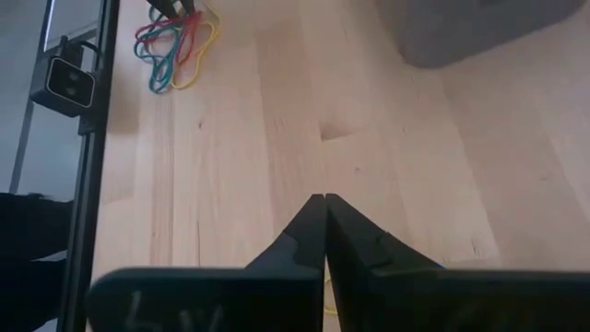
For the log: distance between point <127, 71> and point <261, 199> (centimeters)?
23.5 cm
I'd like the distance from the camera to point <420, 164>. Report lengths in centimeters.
20.4 cm
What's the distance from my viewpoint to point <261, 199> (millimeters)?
236 mm
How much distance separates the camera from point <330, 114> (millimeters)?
238 mm
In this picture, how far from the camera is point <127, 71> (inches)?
13.3 in
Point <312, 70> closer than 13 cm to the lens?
nope
